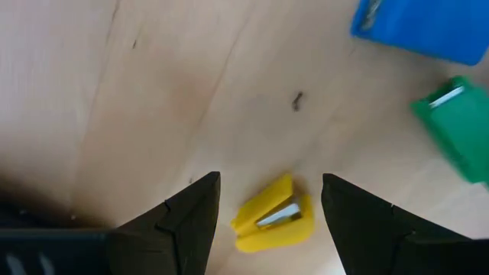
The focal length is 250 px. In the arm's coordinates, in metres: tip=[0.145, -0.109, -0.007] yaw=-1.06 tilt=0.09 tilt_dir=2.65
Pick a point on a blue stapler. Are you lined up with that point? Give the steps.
Blue stapler: pixel (428, 27)
Where the gripper would land: (269, 174)
Gap right in the picture: about 0.043 m
Gap up in the picture: about 0.062 m
Picture right, in the arm's axes = (cos(yaw), sin(yaw)) = (cos(-1.06), sin(-1.06)) = (0.489, -0.872)
Picture up, in the arm's axes = (-sin(yaw), cos(yaw)) = (0.872, 0.489)
Move = gap right * picture right + gap up * picture up = 0.043 * (0.489, -0.872) + 0.062 * (0.872, 0.489) = (0.075, -0.007) m
New position = tip + move = (0.145, -0.109) + (0.075, -0.007) = (0.220, -0.116) m
Length of the move = sqrt(0.075^2 + (-0.007)^2) = 0.075 m
Lined up (within 0.02 m)? 0.075 >= 0.02, so no
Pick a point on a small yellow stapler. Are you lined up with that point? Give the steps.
Small yellow stapler: pixel (273, 216)
Where the gripper would land: (269, 174)
Gap right in the picture: about 0.002 m
Gap up in the picture: about -0.019 m
Picture right, in the arm's axes = (cos(yaw), sin(yaw)) = (cos(-1.06), sin(-1.06)) = (0.489, -0.872)
Picture up, in the arm's axes = (-sin(yaw), cos(yaw)) = (0.872, 0.489)
Move = gap right * picture right + gap up * picture up = 0.002 * (0.489, -0.872) + (-0.019) * (0.872, 0.489) = (-0.016, -0.011) m
New position = tip + move = (0.145, -0.109) + (-0.016, -0.011) = (0.129, -0.120) m
Length of the move = sqrt((-0.016)^2 + (-0.011)^2) = 0.019 m
Lined up (within 0.02 m)? 0.019 < 0.02, so yes
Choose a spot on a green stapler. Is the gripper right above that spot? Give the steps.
Green stapler: pixel (456, 131)
Where the gripper would land: (269, 174)
Gap right in the picture: about 0.064 m
Gap up in the picture: about 0.030 m
Picture right, in the arm's axes = (cos(yaw), sin(yaw)) = (cos(-1.06), sin(-1.06)) = (0.489, -0.872)
Picture up, in the arm's axes = (-sin(yaw), cos(yaw)) = (0.872, 0.489)
Move = gap right * picture right + gap up * picture up = 0.064 * (0.489, -0.872) + 0.030 * (0.872, 0.489) = (0.057, -0.041) m
New position = tip + move = (0.145, -0.109) + (0.057, -0.041) = (0.202, -0.150) m
Length of the move = sqrt(0.057^2 + (-0.041)^2) = 0.070 m
Lined up (within 0.02 m)? 0.070 >= 0.02, so no
